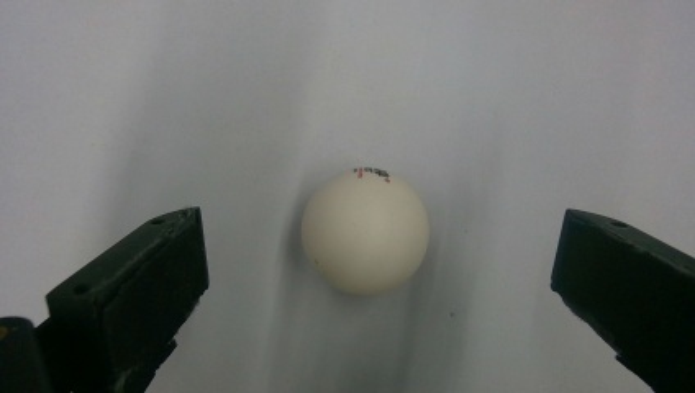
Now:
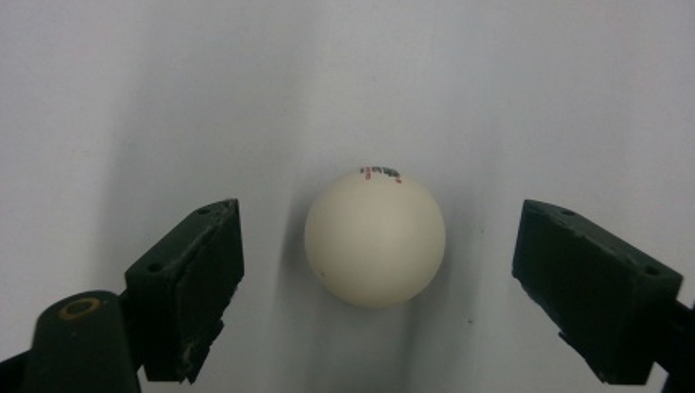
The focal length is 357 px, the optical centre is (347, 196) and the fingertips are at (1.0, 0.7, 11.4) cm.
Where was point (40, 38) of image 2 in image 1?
[51, 40]
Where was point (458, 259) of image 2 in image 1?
[442, 256]
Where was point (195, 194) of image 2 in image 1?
[199, 189]
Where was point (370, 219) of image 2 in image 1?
[360, 214]
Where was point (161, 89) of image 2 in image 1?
[168, 91]
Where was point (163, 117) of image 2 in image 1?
[169, 117]
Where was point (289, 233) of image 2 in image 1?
[288, 225]
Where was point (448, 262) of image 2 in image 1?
[433, 259]
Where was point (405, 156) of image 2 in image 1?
[401, 157]
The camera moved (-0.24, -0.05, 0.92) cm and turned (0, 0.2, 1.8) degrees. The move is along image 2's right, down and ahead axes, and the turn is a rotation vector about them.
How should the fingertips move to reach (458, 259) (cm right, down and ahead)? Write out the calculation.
In image 1: (442, 256)
Lens distortion: small
With the camera's turn undone = (442, 256) rotated by (0, -0.2, -1.8) degrees = (443, 253)
Parallax in x = 443 - 458 = -15 px
Pixels from centre = 443 - 347 = 96 px
Depth = (focal length * move right - pixels from centre * move ahead) / parallax = (357 * (-0.24) - 96 * 0.92) / (-15) = (-85.68 - 88.32) / (-15) = -174 / (-15) = 11.6 cm
Right of the camera = (x - centre x) * depth / focal length = (458 - 347) * 11.6 / 357 = 3.6 cm
Down from the camera = (y - centre y) * depth / focal length = (259 - 196) * 11.6 / 357 = 2.0 cm
From the fingertips = (right, down, depth) - fingertips = (3.6, 2.0, 11.6) - (1.0, 0.7, 11.4) = (2.6, 1.3, 0.2) cm
Between the fingers? maybe
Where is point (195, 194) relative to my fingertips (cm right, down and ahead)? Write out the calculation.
In image 1: (199, 189)
Lens distortion: small
With the camera's turn undone = (199, 189) rotated by (0, -0.2, -1.8) degrees = (197, 194)
Parallax in x = 197 - 195 = 2 px, too small to triangulate
Depth: about 13.3 cm
Right of the camera = (x - centre x) * depth / focal length = (195 - 347) * 13.3 / 357 = -5.7 cm
Down from the camera = (y - centre y) * depth / focal length = (194 - 196) * 13.3 / 357 = -0.1 cm
From the fingertips = (right, down, depth) - fingertips = (-5.7, -0.1, 13.3) - (1.0, 0.7, 11.4) = (-6.7, -0.8, 1.9) cm
Between the fingers? no
